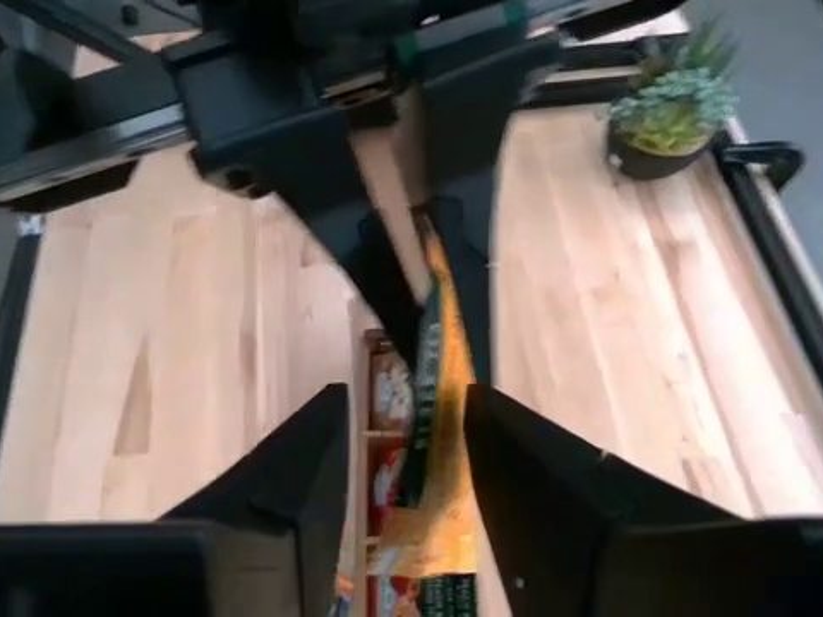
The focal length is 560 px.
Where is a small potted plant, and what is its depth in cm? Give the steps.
Pixel: (667, 119)
Opposite edges: (636, 79), (721, 127)
Apparent span = sqrt((721 - 636)^2 + (127 - 79)^2) = 98 px
Real span ≈ 9.3 cm
Depth = focal length * real span / apparent span = 560 * 9.3 / 98 = 53.1 cm
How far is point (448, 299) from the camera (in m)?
0.123
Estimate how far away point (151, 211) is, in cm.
59.3
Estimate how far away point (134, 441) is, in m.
0.484
